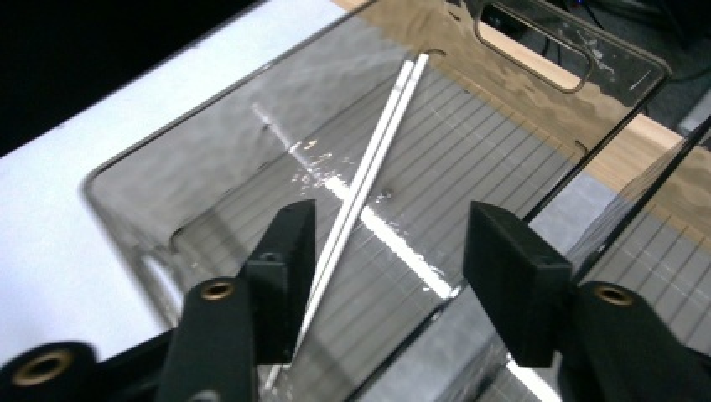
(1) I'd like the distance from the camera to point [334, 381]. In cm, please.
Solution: 19.5
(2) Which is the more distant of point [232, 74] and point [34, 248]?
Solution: point [232, 74]
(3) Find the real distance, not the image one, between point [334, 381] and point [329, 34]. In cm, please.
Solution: 19.7
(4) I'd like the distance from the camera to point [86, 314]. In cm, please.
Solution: 22.1
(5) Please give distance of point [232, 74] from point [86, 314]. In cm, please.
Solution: 20.5
